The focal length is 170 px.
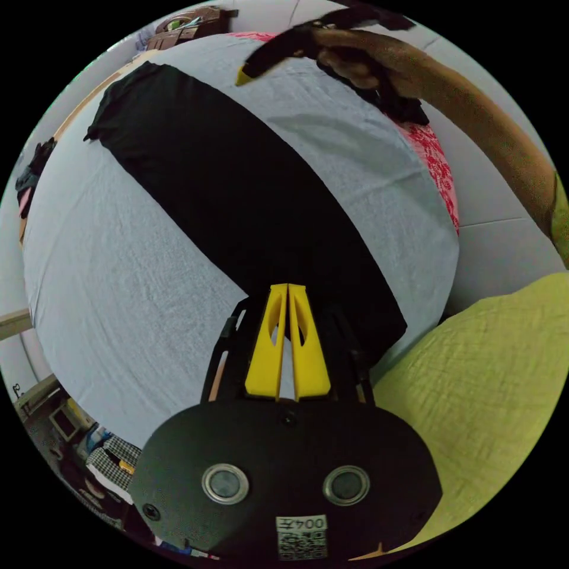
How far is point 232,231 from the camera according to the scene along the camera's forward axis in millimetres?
168

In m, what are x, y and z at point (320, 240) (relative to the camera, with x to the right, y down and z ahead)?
(0.041, -0.060, 0.196)

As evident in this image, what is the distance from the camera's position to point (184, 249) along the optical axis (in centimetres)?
17.2

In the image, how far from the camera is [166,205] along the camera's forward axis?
0.149m

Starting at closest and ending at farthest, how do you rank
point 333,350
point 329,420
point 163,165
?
point 329,420, point 333,350, point 163,165

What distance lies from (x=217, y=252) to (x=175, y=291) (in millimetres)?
72

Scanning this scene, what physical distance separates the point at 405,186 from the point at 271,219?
243 mm

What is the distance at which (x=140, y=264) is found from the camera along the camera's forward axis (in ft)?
0.533

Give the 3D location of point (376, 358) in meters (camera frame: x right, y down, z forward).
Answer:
(0.141, 0.109, 0.228)

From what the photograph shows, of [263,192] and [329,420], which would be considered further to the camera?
[263,192]

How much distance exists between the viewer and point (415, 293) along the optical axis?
23.0 cm

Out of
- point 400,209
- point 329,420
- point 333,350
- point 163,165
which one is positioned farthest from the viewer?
point 400,209

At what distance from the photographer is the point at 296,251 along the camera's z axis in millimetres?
192

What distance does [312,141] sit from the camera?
181 millimetres

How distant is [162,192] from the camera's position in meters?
0.143

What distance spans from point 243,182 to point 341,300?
0.609 feet

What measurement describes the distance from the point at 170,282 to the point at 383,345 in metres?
0.314

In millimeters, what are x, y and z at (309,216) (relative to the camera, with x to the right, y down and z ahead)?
(27, -90, 190)

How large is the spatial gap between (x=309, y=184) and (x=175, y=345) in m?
0.270

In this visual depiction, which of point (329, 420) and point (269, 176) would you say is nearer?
point (329, 420)

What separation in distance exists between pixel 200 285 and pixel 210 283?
13 mm

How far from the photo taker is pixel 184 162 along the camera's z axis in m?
0.143

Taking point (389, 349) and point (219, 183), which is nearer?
point (219, 183)
